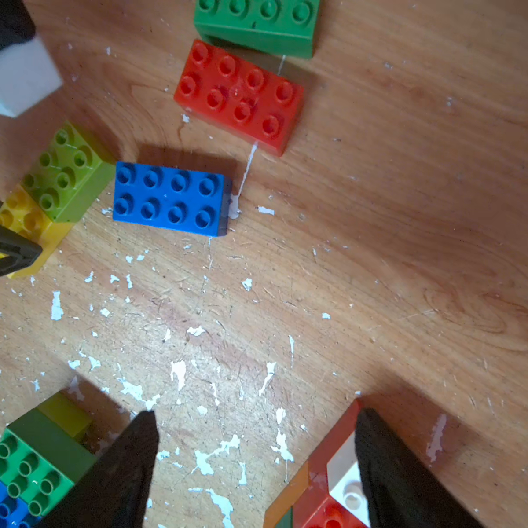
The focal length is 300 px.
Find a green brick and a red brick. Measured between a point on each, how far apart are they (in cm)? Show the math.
Green brick: pixel (258, 23), depth ≈ 15.1 cm
Red brick: pixel (240, 95), depth ≈ 15.7 cm
Difference across the image ≈ 3.2 cm
Depth difference = 15.7 - 15.1 = 0.6 cm
Distance = √(difference across the image² + depth difference²) = √(3.2² + 0.6²) = 3.3 cm
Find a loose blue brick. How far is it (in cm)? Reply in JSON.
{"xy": [171, 198], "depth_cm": 16.8}
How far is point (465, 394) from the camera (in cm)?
16.9
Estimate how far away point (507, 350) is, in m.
0.16
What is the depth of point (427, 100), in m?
0.16
